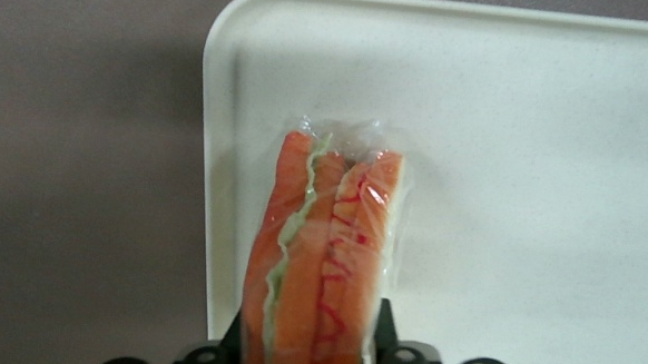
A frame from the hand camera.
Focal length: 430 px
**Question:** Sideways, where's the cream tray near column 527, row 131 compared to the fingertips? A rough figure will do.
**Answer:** 9 cm right

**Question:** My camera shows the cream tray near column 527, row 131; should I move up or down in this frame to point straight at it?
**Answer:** up

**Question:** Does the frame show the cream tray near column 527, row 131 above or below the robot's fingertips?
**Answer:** above

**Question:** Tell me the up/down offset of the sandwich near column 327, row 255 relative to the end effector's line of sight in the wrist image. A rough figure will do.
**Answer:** 3 cm up

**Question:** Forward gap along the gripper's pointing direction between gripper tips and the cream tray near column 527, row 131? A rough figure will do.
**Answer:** 4 cm

